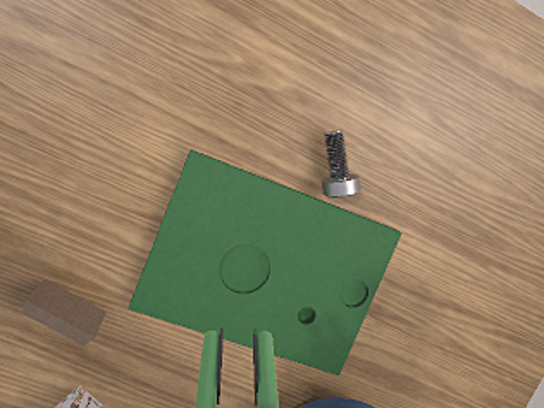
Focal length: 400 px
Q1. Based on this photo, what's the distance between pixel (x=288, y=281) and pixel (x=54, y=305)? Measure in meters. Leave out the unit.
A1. 0.18

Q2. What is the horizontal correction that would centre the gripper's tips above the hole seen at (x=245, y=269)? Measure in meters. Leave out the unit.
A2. 0.05

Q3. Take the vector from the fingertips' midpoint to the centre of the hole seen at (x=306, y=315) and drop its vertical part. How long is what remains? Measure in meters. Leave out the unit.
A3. 0.11

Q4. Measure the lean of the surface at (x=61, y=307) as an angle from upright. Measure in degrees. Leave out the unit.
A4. 1

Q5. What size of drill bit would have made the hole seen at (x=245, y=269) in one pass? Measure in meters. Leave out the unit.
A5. 0.04

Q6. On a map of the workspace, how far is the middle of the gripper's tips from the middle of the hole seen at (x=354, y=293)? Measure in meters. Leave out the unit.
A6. 0.14

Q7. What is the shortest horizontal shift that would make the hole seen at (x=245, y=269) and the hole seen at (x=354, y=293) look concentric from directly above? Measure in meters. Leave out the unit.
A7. 0.10

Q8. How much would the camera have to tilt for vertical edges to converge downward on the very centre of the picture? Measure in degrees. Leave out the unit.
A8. 16

